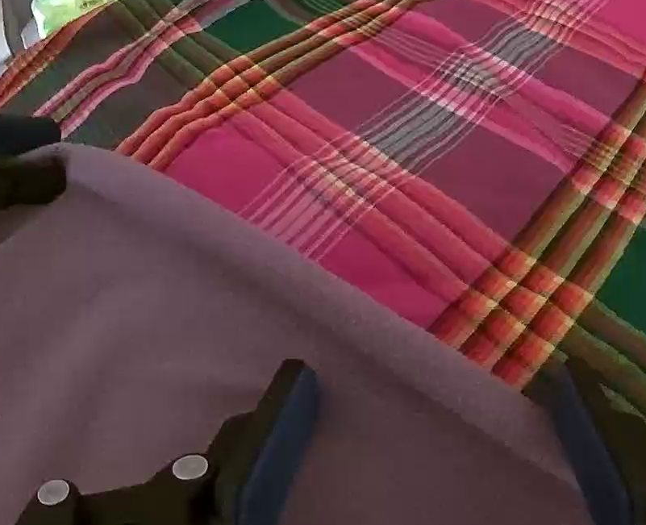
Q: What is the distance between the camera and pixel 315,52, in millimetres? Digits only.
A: 202
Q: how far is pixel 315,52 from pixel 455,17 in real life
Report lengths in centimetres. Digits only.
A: 6.9
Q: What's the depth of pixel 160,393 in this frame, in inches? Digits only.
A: 5.0
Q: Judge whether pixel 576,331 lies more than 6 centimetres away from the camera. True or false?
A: true
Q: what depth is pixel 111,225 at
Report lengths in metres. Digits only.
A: 0.162
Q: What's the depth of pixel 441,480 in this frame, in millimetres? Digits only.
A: 106
